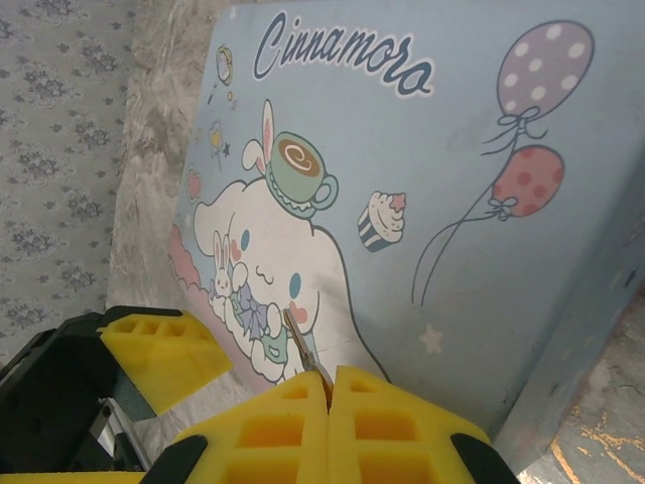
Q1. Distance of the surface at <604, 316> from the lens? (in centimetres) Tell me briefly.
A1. Close to 9.5 centimetres.

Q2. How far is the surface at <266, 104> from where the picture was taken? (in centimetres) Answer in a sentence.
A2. Its depth is about 13.8 centimetres.

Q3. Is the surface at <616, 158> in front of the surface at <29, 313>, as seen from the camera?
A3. Yep.

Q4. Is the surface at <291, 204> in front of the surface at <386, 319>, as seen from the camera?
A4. Nope.

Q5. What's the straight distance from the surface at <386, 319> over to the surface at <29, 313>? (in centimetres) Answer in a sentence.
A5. I get 69.7 centimetres.

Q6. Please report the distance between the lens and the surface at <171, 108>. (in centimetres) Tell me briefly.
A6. 42.7 centimetres.

